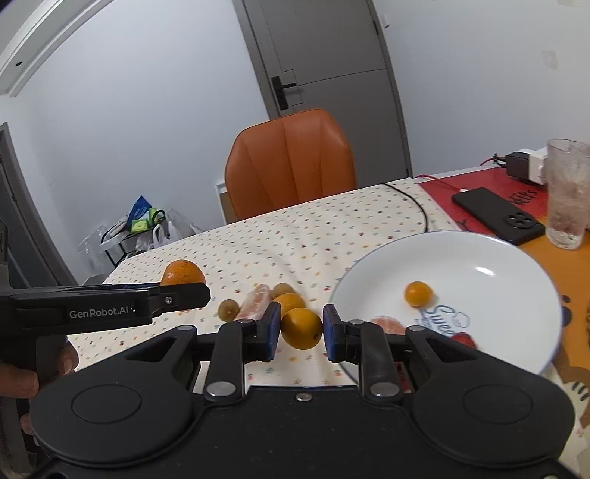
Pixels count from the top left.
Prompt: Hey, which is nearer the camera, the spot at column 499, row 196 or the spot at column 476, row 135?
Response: The spot at column 499, row 196.

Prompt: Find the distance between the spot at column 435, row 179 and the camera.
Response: 50 centimetres.

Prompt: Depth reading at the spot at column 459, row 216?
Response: 36 centimetres.

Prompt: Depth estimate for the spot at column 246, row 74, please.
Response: 159 centimetres.

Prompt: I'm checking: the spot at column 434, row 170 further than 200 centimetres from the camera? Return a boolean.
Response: False

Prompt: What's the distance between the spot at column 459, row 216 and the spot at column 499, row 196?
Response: 9 centimetres.

